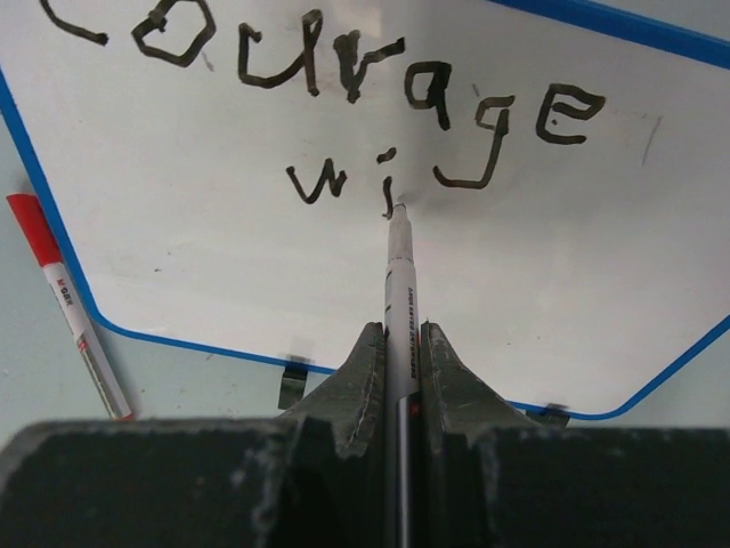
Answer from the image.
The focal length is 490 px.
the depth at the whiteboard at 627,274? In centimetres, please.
19.6 centimeters

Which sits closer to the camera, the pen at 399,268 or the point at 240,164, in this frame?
The pen at 399,268

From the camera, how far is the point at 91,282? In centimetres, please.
24.2 centimeters

